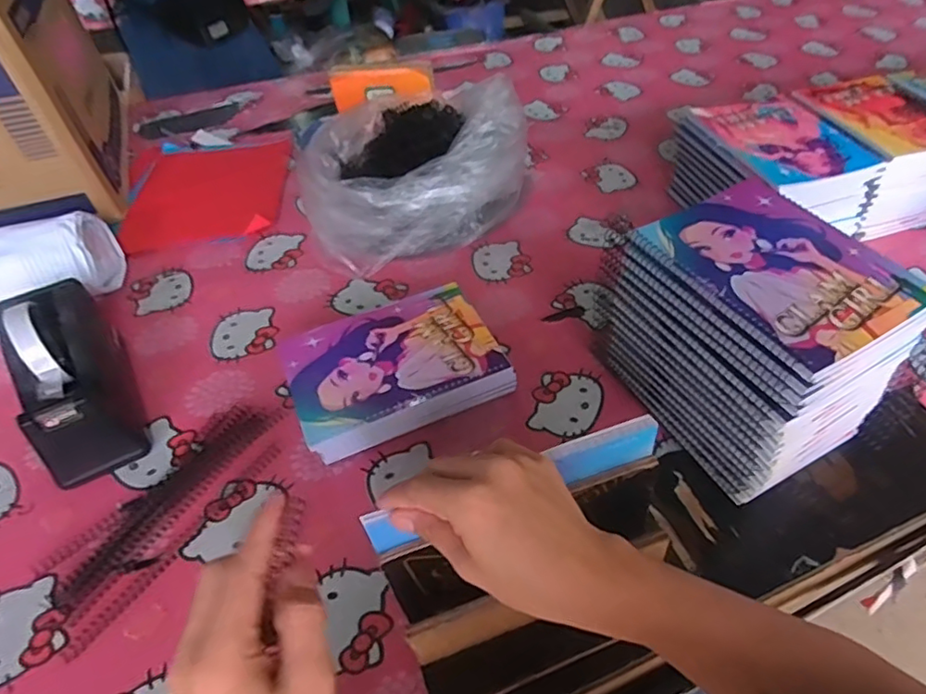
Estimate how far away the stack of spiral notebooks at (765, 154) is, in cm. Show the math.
Opposite edges: (669, 192), (882, 158)
Physical size ≈ 28.1 cm
Size in pixels = √((882 − 669)² + (192 − 158)²) = 216 px
Focal length ≈ 590 px
Distance from the camera = focal length × physical size / size in pixels = 590 × 28.1 / 216 = 76.8 cm
